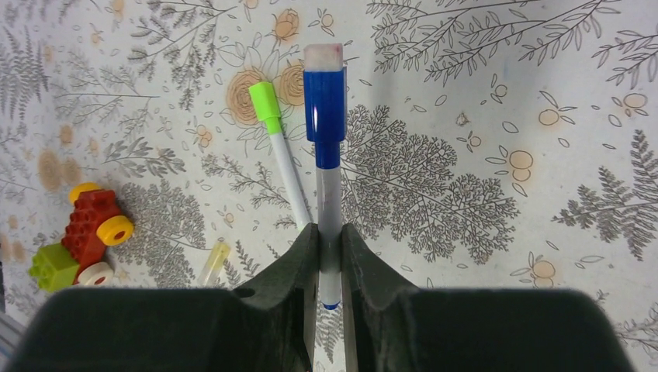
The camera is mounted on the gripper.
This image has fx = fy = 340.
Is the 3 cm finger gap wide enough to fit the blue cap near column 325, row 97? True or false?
True
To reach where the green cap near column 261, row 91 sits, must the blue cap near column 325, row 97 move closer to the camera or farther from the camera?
farther
